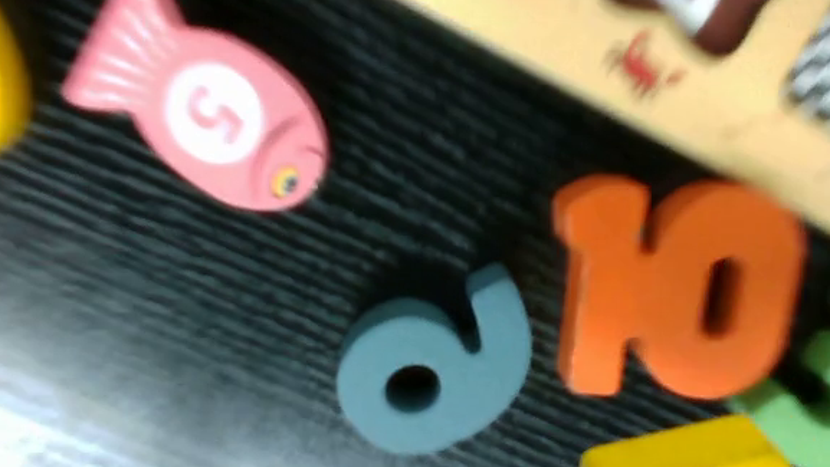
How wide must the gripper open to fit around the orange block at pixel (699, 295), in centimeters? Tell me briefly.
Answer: The physical width of the orange block at pixel (699, 295) comes out to 4.1 cm.
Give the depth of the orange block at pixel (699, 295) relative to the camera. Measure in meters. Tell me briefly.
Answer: The range from the camera to the orange block at pixel (699, 295) is 0.158 m.
